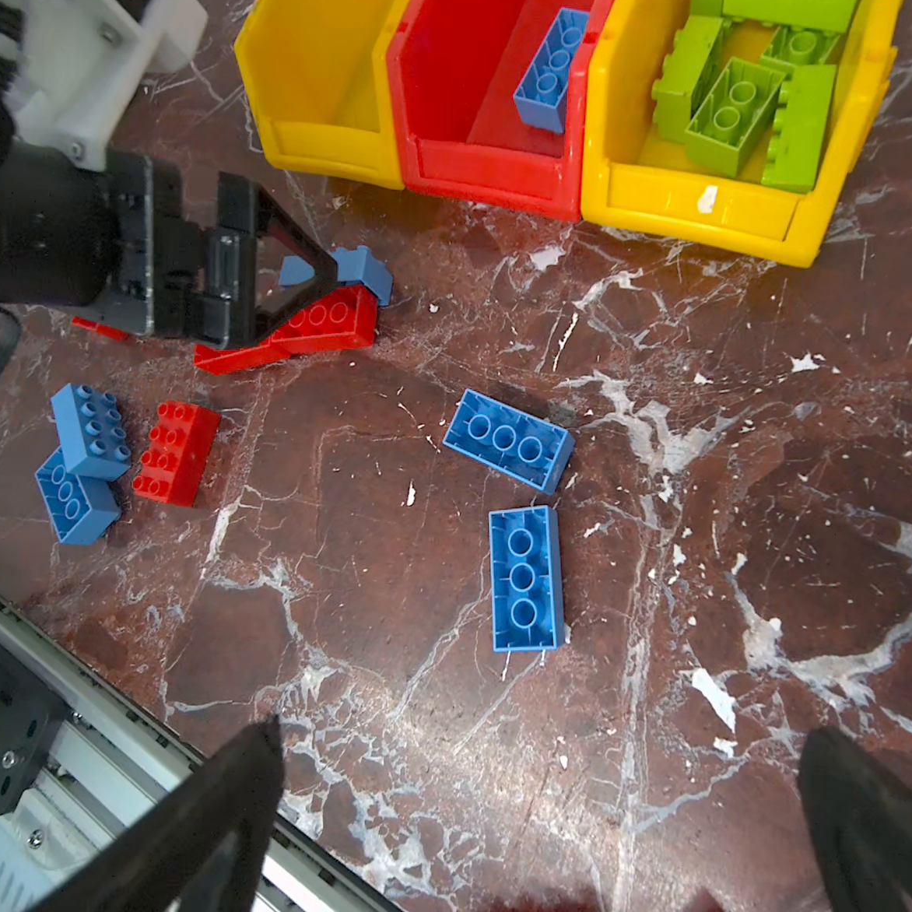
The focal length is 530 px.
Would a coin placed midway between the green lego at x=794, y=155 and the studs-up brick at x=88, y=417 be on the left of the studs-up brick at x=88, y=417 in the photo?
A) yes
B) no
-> B
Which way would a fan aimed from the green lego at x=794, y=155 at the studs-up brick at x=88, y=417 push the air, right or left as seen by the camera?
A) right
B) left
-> B
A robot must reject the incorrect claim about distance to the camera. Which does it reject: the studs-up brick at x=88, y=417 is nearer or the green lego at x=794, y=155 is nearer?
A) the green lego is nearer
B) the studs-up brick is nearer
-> B
